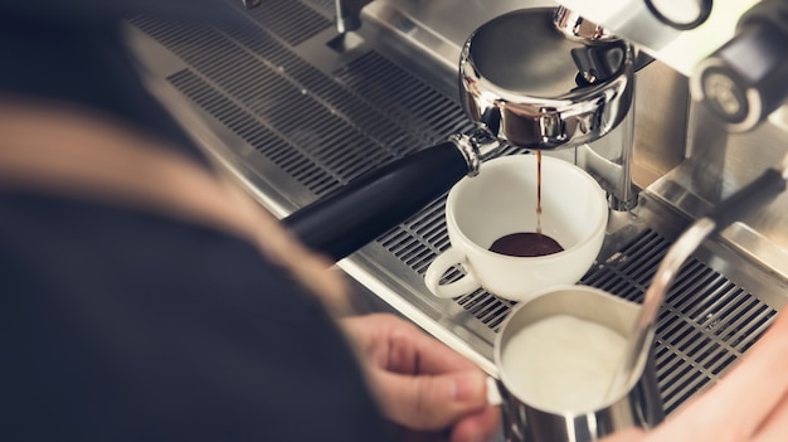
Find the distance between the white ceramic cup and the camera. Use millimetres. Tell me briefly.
The camera is 1085 mm from the white ceramic cup.
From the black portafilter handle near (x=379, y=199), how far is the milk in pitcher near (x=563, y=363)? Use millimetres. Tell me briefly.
It's about 166 mm.
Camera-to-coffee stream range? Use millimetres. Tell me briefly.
Looks like 1080 mm.
